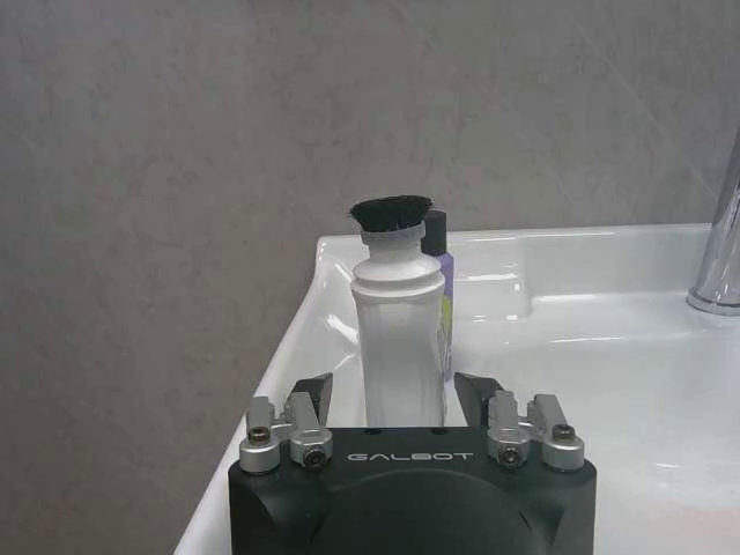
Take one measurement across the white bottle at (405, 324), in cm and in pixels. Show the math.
Actual size ≈ 3.4 cm
Endpoints: (359, 324), (438, 324)
Size in pixels = 438 − 359 = 79 px
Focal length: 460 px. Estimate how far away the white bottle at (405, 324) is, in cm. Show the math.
Distance from the camera = focal length × actual size ÷ size in pixels = 460 × 3.4 ÷ 79 = 19.8 cm
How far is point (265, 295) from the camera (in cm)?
53.0
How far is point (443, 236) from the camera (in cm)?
30.9
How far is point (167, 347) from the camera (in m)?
0.557
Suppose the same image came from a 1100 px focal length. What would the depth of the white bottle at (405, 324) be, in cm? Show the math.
Distance from the camera = focal length × actual size ÷ size in pixels = 1100 × 3.4 ÷ 79 = 47.3 cm
